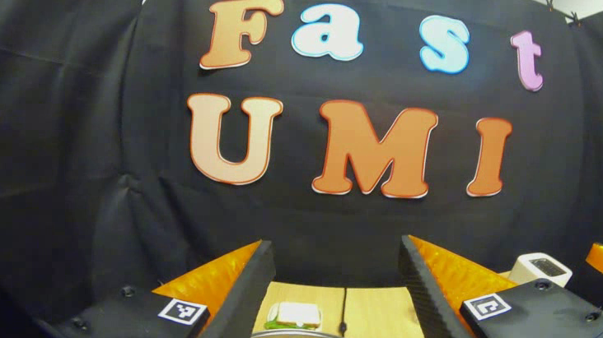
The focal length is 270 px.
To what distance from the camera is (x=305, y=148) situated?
787 mm

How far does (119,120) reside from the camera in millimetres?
737

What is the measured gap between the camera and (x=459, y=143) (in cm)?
73.5

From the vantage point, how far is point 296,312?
0.609 m

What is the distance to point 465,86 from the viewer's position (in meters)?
0.702

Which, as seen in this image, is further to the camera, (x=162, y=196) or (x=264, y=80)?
(x=162, y=196)

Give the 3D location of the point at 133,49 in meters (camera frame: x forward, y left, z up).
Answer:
(0.716, 0.623, 0.446)

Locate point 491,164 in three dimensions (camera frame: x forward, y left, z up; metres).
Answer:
(0.733, -0.641, -0.008)

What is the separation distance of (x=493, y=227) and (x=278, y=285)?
0.795 meters

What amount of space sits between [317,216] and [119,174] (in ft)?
2.262

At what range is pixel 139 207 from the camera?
0.827 metres

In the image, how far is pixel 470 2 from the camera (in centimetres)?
66.1

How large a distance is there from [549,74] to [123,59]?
64.51 inches

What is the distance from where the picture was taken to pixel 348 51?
0.736 meters

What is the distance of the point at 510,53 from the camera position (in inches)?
26.12

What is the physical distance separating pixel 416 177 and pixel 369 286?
1.575 ft

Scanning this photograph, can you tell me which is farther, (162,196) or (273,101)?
(162,196)

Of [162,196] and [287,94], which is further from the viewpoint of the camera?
[162,196]

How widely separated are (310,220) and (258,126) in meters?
0.372

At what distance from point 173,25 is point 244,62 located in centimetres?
37.1

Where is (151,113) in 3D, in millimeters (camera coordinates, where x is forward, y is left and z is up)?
(818, 541, 199)
